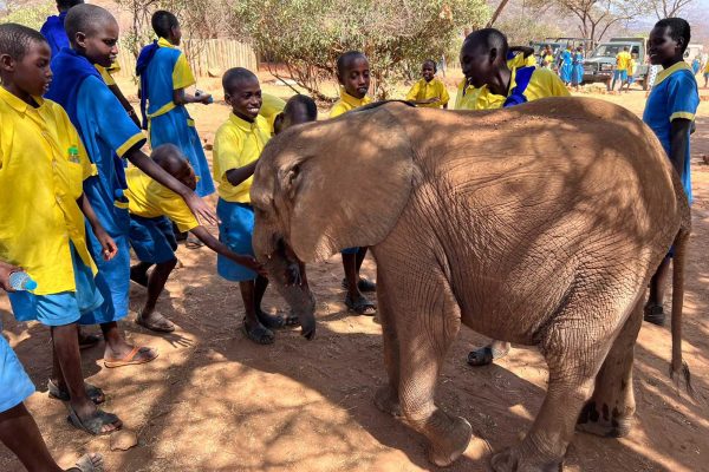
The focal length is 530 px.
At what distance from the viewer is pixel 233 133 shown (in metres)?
3.60

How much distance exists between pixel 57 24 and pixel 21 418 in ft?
13.1

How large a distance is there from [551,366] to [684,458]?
113 centimetres

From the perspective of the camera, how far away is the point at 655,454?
2.95 meters

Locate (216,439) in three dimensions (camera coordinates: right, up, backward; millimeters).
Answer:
(-786, -1164, -3012)

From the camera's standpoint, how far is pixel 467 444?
279cm

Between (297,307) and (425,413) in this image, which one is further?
(297,307)

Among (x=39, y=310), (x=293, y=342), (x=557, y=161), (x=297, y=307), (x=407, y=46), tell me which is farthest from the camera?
(x=407, y=46)

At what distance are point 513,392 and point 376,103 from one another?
2.10 meters

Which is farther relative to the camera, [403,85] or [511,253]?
[403,85]

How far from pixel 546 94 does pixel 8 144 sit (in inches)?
138

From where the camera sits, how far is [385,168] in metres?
2.44

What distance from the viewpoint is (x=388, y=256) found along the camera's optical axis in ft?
8.32

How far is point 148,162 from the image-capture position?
3.13 meters

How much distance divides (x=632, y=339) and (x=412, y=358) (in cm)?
127

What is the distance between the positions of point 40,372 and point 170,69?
325 cm

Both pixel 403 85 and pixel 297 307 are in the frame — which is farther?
pixel 403 85

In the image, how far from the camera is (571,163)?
2.30m

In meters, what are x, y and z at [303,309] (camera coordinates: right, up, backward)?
(-0.32, -0.46, -3.29)

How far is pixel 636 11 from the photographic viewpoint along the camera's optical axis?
43.0 metres

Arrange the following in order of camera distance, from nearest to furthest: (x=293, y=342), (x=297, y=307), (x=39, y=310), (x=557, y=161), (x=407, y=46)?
(x=557, y=161), (x=39, y=310), (x=297, y=307), (x=293, y=342), (x=407, y=46)

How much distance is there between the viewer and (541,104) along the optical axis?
2.54 m

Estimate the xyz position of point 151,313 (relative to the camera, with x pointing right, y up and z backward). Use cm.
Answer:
(-162, -62, -421)
